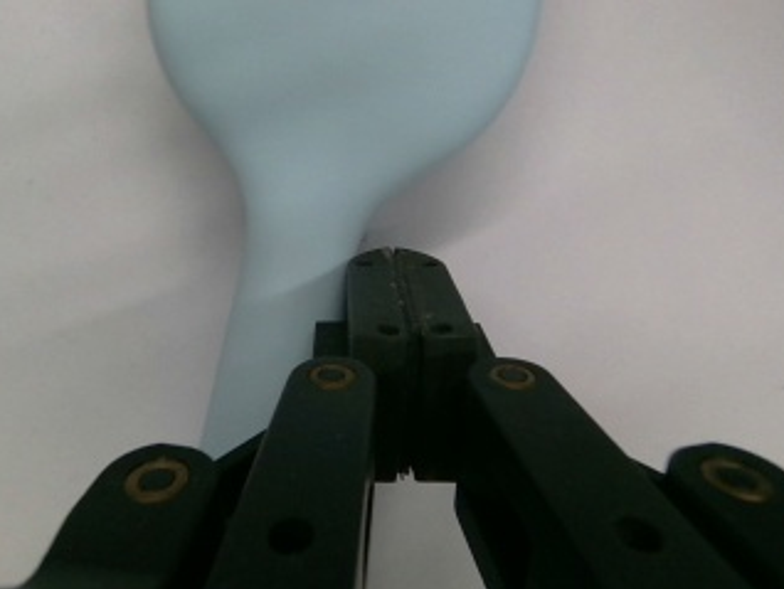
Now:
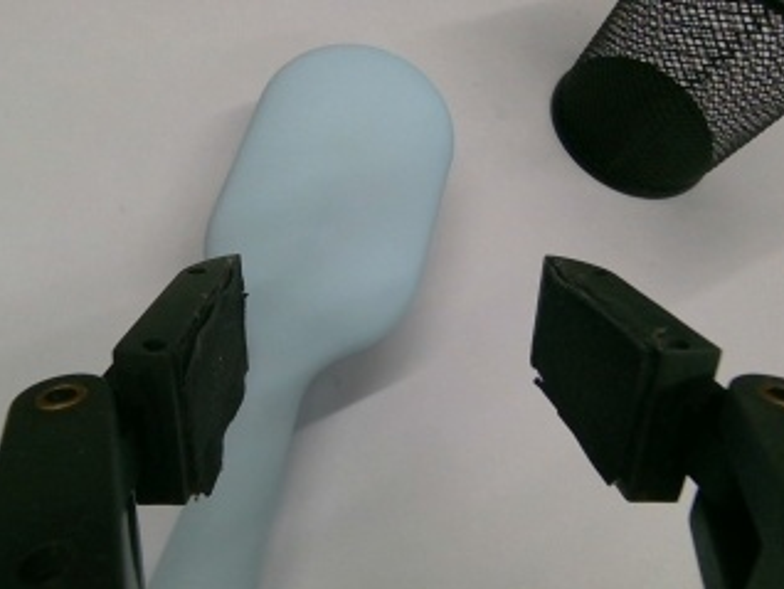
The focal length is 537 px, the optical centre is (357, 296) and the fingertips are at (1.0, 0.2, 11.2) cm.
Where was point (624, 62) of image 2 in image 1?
out of view
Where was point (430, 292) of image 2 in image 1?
[531, 105]
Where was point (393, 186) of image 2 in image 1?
out of view
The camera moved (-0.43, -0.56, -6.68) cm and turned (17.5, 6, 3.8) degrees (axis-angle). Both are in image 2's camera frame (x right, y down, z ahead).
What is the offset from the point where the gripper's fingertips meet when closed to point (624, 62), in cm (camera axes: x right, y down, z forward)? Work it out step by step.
Same point in image 1: out of view, so can't triangulate
Estimated depth ≈ 21.3 cm
Right of the camera ≈ 10.7 cm
Down from the camera ≈ -9.4 cm
Offset = (right, down, depth) − fingertips = (10.7, -9.4, 21.3) − (1.0, 0.2, 11.2) = (9.7, -9.6, 10.1) cm
Between the fingers? no
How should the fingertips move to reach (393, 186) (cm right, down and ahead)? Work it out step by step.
Same point in image 1: out of view, so can't triangulate
Estimated depth ≈ 18.2 cm
Right of the camera = (x − centre x) × depth / focal length = (393 − 357) × 18.2 / 537 = 1.2 cm
Down from the camera = (y − centre y) × depth / focal length = (186 − 296) × 18.2 / 537 = -3.7 cm
Offset = (right, down, depth) − fingertips = (1.2, -3.7, 18.2) − (1.0, 0.2, 11.2) = (0.2, -3.9, 7.0) cm
Between the fingers? no
